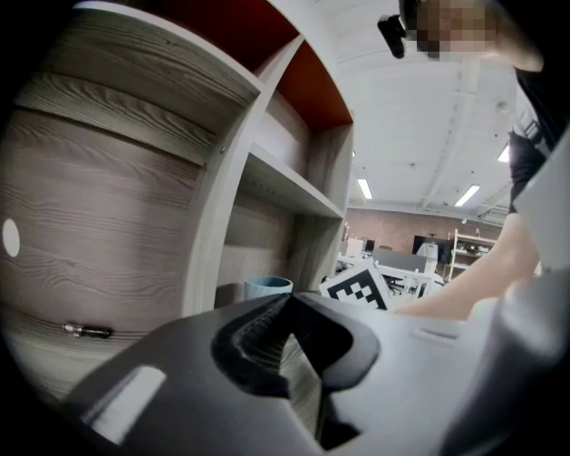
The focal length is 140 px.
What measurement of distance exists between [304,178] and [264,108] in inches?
10.97

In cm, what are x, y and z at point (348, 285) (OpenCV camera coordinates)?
(6.9, 6.2, 13.4)

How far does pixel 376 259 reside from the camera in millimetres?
1807

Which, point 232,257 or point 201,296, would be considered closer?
point 201,296

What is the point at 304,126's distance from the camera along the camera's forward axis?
0.347m

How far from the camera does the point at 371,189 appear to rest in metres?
3.646

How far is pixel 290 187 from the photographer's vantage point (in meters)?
0.167

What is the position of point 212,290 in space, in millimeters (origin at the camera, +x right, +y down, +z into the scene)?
(-55, 48, 92)

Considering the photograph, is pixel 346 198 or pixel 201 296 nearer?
pixel 201 296

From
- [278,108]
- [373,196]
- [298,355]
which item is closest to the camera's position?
[298,355]

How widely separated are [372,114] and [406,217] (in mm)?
3545

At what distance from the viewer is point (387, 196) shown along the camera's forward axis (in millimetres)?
3722

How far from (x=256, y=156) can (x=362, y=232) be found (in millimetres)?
5015

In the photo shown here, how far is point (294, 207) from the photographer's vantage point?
28.7 cm

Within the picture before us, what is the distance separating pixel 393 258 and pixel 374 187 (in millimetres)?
2697

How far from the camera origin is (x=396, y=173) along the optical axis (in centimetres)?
256.4

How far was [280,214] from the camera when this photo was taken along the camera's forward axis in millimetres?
325

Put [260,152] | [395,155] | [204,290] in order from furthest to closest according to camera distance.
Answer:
1. [395,155]
2. [260,152]
3. [204,290]

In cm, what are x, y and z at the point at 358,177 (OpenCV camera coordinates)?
(196.4, -136.8, 329.2)

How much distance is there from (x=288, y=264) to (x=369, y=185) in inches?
165.14

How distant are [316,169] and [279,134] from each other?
0.134 metres

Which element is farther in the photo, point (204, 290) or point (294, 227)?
point (294, 227)

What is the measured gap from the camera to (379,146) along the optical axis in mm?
2031
